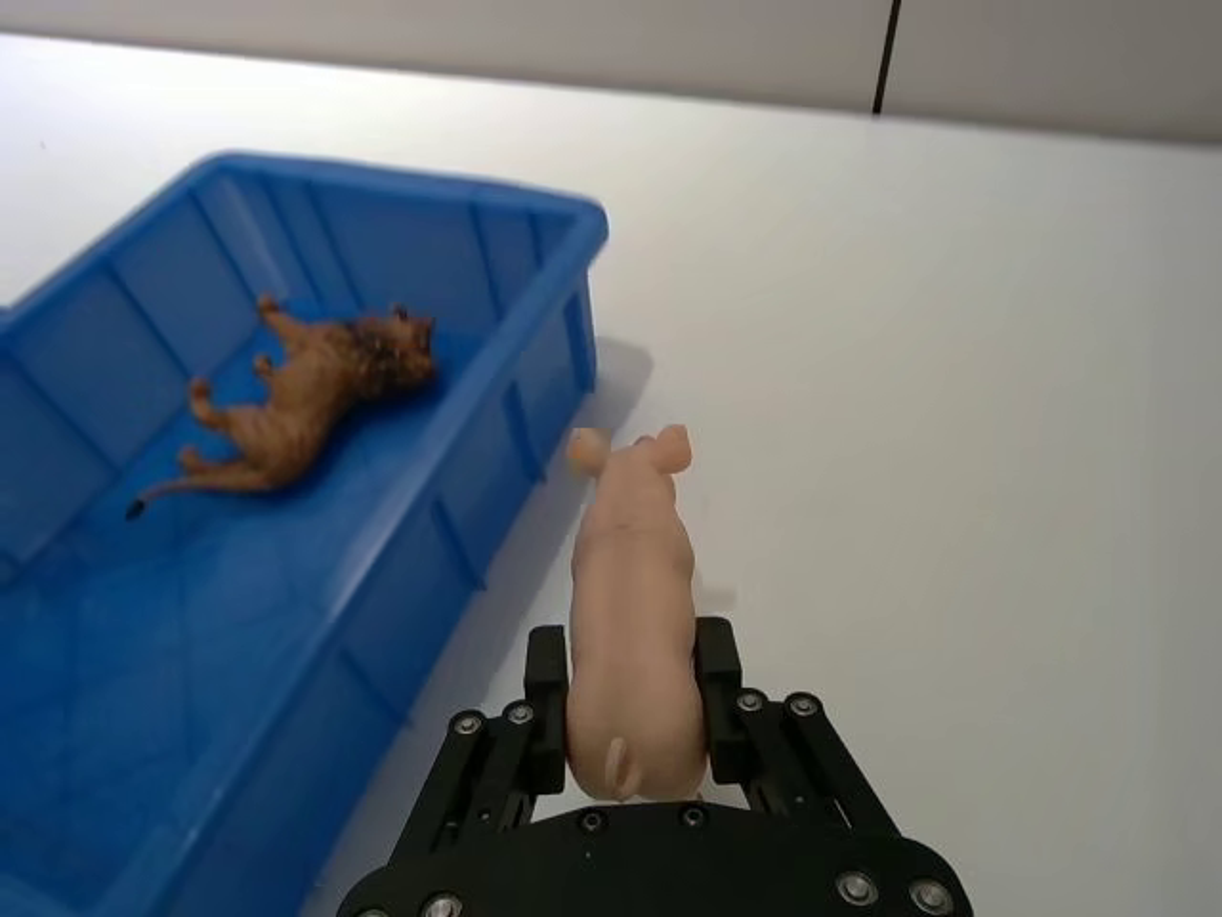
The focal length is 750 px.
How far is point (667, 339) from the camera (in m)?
0.315
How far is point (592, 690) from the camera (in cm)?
15.2
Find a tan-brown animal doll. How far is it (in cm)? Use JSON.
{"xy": [308, 392], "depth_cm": 27.0}
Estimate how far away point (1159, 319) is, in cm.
29.4
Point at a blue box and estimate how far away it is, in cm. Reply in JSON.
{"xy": [459, 516], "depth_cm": 21.8}
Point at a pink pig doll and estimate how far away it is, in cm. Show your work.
Location: (636, 614)
Opposite edges: (569, 616), (693, 611)
Apparent size = sqrt((693 - 569)**2 + (616 - 611)**2) = 124 px
Real size ~ 2.7 cm
Distance from the camera = focal length * real size / apparent size = 750 * 2.7 / 124 = 16.3 cm
